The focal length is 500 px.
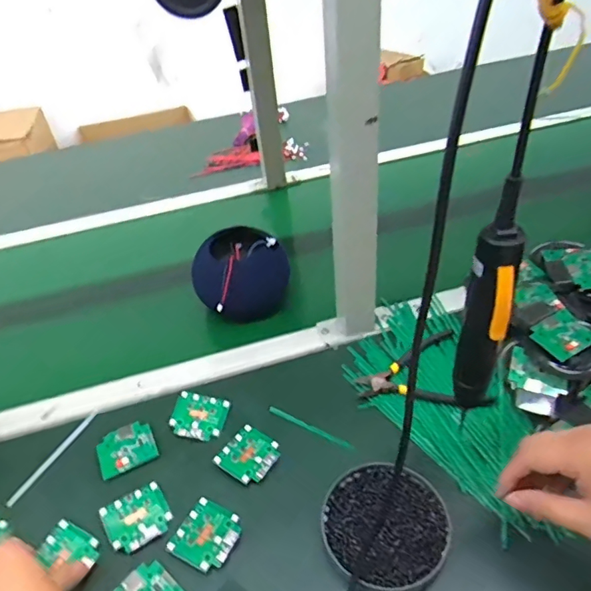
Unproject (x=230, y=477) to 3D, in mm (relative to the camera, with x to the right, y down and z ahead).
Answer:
(-68, 190, 524)

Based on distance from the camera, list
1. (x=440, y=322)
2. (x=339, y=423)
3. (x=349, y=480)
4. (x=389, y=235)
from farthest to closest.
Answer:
(x=389, y=235) > (x=440, y=322) > (x=339, y=423) > (x=349, y=480)

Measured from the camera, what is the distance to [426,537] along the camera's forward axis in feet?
1.48

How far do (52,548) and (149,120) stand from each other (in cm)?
238.8

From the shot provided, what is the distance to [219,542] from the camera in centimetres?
47.3

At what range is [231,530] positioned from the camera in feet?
1.58

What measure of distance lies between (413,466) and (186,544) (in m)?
0.24

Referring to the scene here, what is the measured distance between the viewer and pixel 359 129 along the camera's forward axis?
0.51 meters

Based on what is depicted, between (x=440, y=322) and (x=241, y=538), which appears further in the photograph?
(x=440, y=322)

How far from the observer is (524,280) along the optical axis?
689 millimetres

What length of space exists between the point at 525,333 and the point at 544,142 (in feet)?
3.00

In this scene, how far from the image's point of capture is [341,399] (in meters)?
0.60

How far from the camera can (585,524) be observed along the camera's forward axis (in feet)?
1.21

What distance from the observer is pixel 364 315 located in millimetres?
672

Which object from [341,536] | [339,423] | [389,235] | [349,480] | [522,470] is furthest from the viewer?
[389,235]

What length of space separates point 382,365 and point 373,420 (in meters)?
0.09

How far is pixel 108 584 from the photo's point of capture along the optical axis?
0.46m

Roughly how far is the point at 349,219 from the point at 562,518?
1.206 ft

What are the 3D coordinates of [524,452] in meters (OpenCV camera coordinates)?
(0.184, 0.126, 0.403)

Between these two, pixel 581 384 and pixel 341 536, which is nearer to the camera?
pixel 341 536

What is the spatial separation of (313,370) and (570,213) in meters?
0.63

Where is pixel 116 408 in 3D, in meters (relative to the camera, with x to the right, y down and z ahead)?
(-0.219, 0.138, 0.612)

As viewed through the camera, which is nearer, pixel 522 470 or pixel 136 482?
pixel 522 470
